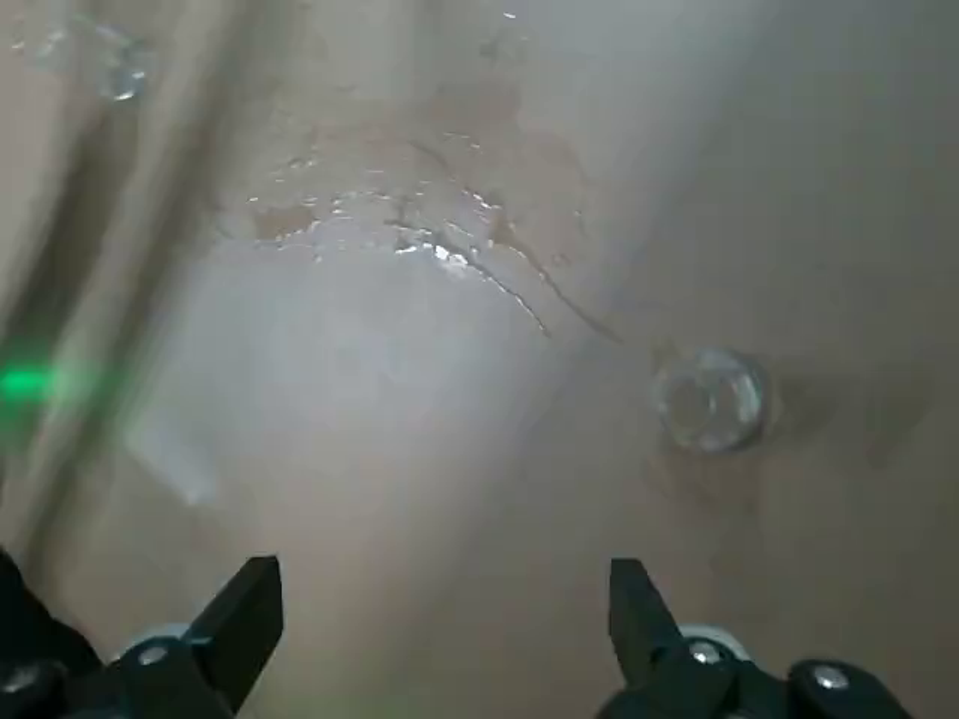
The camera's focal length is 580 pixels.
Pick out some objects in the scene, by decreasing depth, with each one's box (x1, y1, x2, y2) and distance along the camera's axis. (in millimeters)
1. clear glass cup: [10, 0, 151, 102]; 924 mm
2. clear glass cup: [652, 349, 769, 454]; 493 mm

